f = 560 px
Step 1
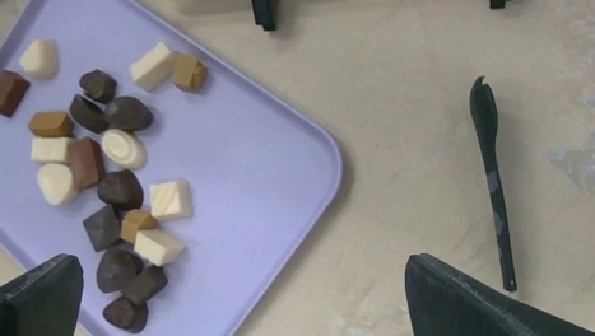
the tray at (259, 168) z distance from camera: 38.7 centimetres.
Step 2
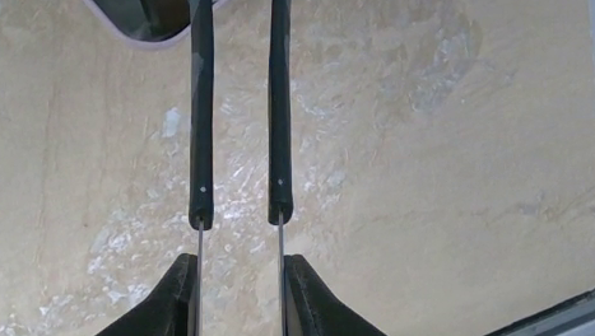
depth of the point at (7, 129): 26.2 centimetres.
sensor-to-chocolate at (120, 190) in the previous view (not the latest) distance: 39.5 centimetres.
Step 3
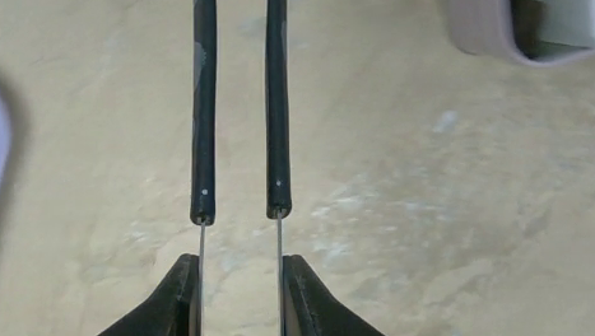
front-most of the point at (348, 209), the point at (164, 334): The point at (164, 334).
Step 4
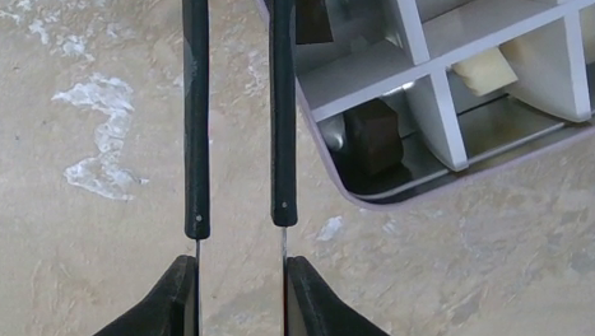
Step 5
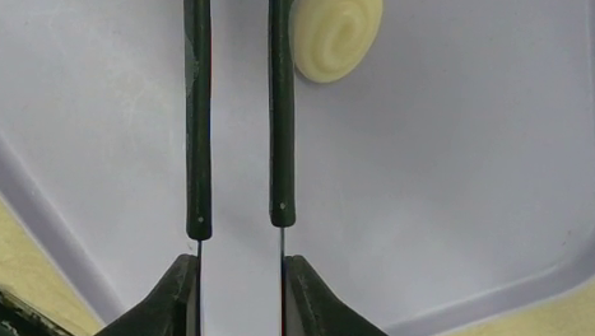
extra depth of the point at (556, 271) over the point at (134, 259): 3.4 centimetres.
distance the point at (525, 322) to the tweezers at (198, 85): 22.7 centimetres.
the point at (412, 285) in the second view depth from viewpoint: 35.1 centimetres.
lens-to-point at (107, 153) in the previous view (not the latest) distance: 24.4 centimetres.
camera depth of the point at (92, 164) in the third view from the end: 29.3 centimetres.
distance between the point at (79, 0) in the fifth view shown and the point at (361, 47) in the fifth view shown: 8.9 centimetres.
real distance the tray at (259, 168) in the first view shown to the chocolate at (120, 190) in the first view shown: 10.4 centimetres.
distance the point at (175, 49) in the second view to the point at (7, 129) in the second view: 9.2 centimetres.
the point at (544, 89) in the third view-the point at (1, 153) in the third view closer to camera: The point at (1, 153) in the third view.
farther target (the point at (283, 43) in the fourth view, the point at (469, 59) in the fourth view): The point at (469, 59) in the fourth view.
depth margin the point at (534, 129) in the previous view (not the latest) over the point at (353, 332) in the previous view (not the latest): 13.1 centimetres.
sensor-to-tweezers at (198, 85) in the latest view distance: 12.3 centimetres.
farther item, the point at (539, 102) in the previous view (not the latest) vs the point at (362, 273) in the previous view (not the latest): The point at (362, 273) in the previous view (not the latest).
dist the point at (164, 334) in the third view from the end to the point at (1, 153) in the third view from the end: 23.1 centimetres.
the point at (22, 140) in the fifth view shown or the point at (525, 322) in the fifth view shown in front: The point at (22, 140) in the fifth view shown.
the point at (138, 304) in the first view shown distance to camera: 38.1 centimetres.
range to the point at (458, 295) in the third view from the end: 36.6 centimetres.
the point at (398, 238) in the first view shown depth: 36.0 centimetres.
